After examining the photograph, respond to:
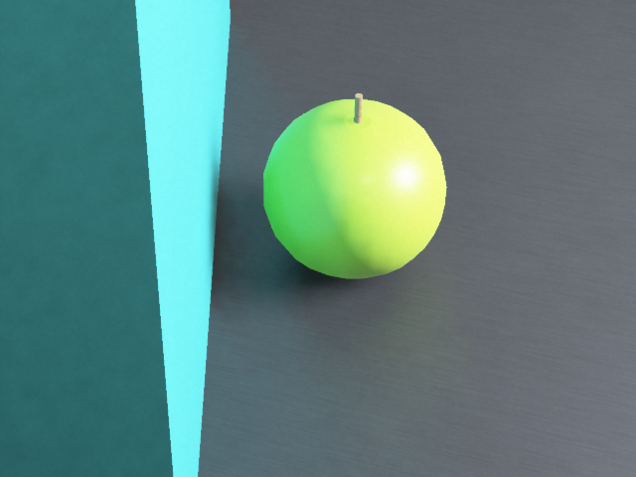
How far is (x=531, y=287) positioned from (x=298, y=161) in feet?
0.308

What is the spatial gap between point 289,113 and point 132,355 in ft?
0.848

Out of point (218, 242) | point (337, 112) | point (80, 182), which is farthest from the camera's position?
point (218, 242)

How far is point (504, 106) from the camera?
536 mm

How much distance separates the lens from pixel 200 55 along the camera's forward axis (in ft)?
1.276

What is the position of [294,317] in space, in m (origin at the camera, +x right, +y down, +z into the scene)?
(-0.008, 0.026, 0.444)

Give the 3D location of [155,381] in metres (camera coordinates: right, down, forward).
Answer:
(-0.035, 0.031, 0.288)

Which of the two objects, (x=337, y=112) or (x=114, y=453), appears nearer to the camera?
(x=114, y=453)

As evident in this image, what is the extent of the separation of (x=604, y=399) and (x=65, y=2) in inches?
9.92

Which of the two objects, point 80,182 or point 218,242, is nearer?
point 80,182

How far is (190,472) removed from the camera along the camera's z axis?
36.4 centimetres

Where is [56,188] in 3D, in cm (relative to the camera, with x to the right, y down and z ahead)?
(-4.9, -0.9, 25.2)

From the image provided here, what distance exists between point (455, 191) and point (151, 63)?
0.842 ft

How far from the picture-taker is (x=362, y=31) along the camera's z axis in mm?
575

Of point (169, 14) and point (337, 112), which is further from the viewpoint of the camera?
point (337, 112)

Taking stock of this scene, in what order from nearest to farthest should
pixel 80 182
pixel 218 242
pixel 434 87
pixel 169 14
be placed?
pixel 80 182 → pixel 169 14 → pixel 218 242 → pixel 434 87

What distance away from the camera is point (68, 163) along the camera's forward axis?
0.816 ft

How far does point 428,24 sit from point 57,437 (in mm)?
329

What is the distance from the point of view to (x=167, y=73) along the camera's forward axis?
0.286 metres

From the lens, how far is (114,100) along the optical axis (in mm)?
239

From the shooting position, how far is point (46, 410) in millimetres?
294

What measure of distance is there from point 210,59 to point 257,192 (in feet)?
0.230

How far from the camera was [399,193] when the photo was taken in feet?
1.389
